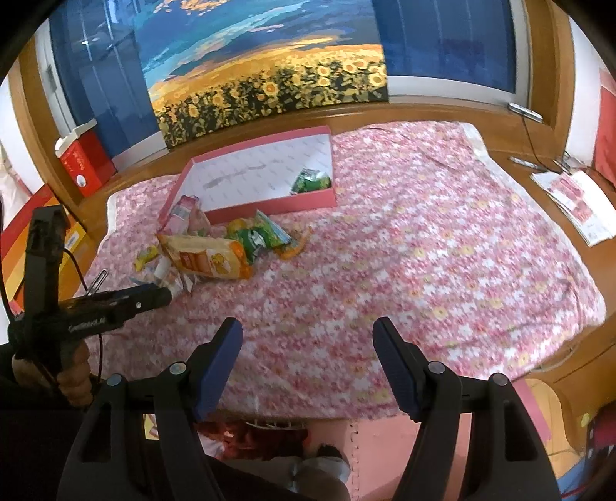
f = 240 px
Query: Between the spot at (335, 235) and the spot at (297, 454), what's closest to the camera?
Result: The spot at (335, 235)
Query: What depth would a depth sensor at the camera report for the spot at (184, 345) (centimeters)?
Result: 19.2 cm
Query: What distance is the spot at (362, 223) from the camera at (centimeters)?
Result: 26.0 cm
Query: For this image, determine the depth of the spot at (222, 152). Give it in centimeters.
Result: 40.4 cm
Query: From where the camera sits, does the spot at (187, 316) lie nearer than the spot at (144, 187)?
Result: Yes
